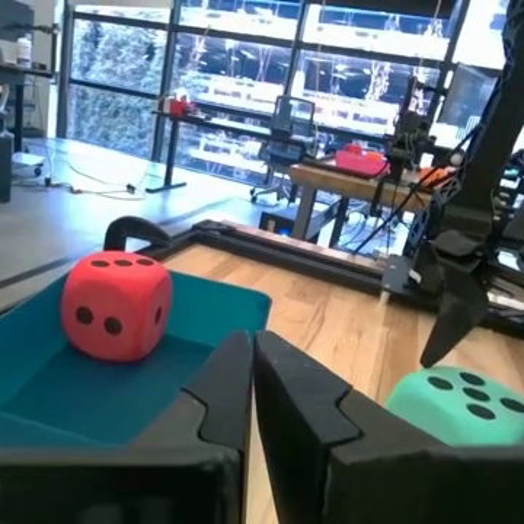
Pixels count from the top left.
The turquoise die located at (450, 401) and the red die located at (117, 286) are 26 cm apart.
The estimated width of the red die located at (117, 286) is 10 cm.
